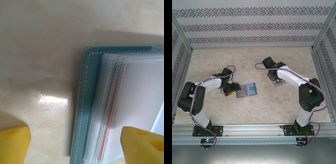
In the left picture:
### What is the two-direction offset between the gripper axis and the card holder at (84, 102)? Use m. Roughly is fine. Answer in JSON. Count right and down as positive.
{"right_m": 0.01, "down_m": -0.02}

